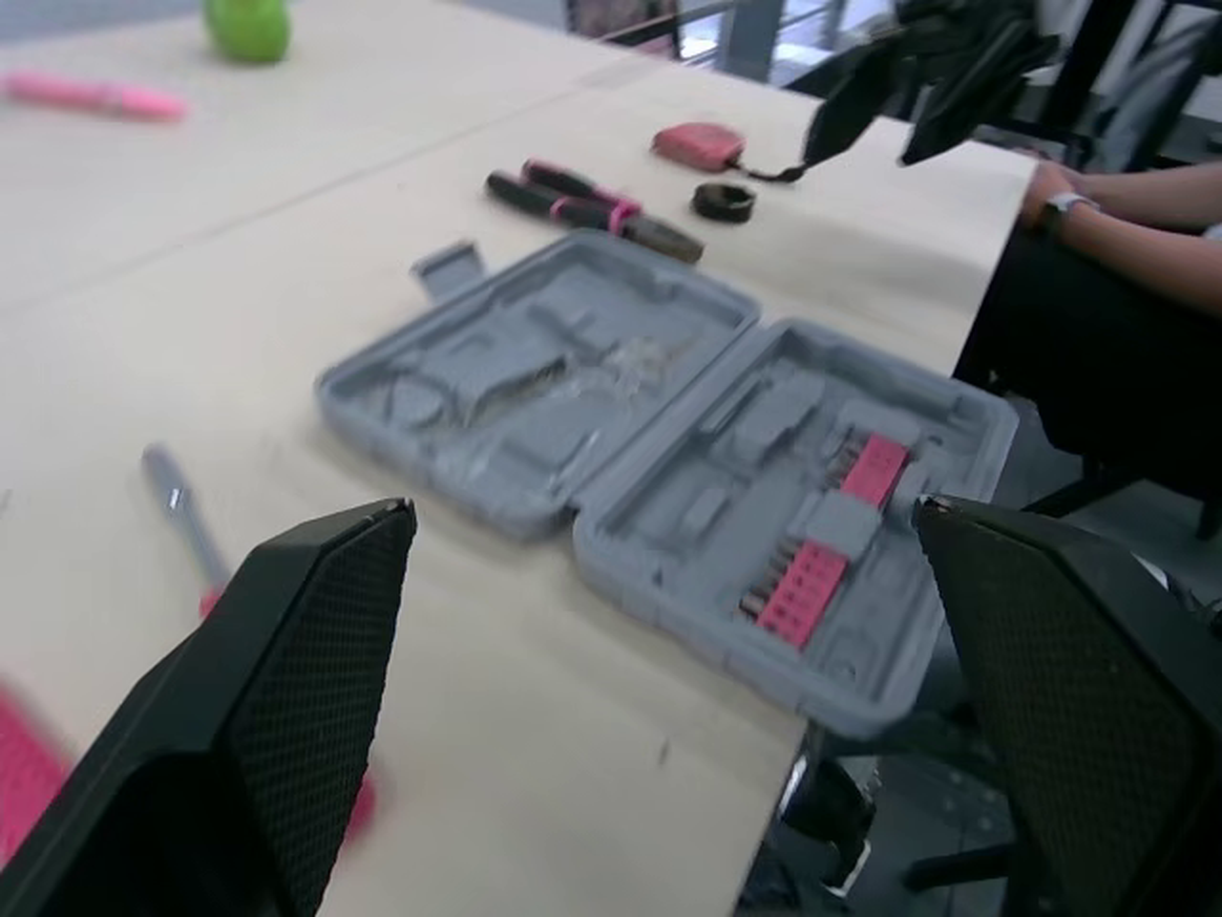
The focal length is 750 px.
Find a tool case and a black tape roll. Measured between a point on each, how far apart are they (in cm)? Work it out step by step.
Tool case: at (596, 383), depth ~ 34.1 cm
Black tape roll: at (718, 201), depth ~ 50.8 cm
Difference in the image plane ~ 16.2 cm
Depth difference = 50.8 - 34.1 = 16.7 cm
Distance = sqrt(difference in the image plane**2 + depth difference**2) = sqrt(16.2**2 + 16.7**2) = 23.3 cm
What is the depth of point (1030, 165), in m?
0.706
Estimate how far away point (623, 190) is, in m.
0.538
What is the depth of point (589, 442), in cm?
31.1
